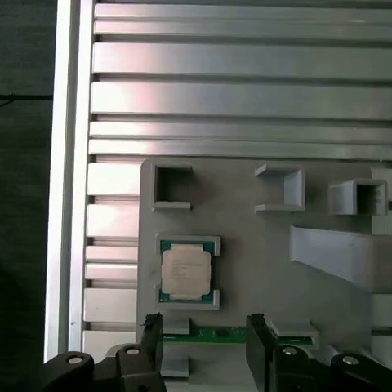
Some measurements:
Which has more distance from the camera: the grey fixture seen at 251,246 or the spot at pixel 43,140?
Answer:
the spot at pixel 43,140
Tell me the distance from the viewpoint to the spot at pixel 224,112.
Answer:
approximately 0.315 meters
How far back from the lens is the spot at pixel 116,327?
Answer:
approximately 0.301 meters
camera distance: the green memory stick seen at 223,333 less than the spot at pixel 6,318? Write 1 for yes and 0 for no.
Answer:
1
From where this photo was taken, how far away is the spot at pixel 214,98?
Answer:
approximately 0.316 meters
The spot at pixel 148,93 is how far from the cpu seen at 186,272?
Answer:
approximately 0.173 meters
